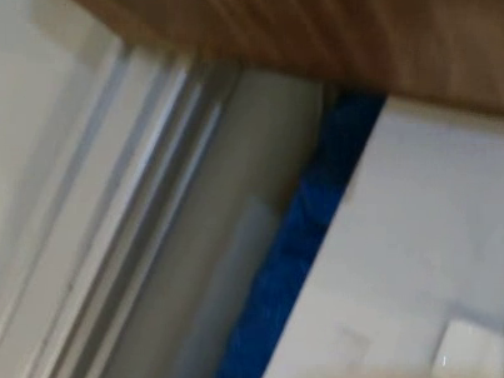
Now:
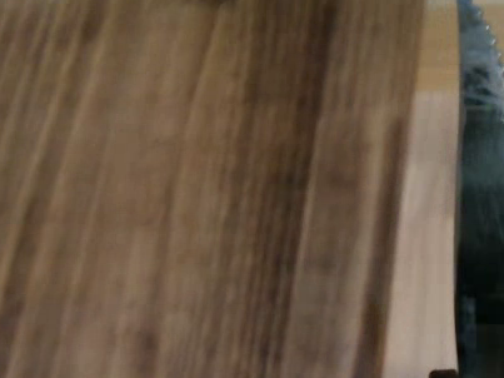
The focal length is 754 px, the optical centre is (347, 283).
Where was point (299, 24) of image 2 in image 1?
out of view
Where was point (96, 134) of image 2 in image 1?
out of view
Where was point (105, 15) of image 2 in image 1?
out of view
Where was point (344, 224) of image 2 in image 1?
out of view
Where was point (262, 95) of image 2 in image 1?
out of view
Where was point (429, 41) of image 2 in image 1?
out of view
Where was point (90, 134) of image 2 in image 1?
out of view
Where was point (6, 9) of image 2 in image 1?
out of view
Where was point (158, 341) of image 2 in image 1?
out of view
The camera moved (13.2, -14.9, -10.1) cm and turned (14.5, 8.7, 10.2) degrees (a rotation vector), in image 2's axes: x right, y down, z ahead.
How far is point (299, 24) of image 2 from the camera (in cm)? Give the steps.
Same point in image 1: out of view, so can't triangulate
Estimated depth ≈ 44.5 cm
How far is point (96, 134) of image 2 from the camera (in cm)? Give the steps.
Same point in image 1: out of view, so can't triangulate
Estimated depth ≈ 45.0 cm
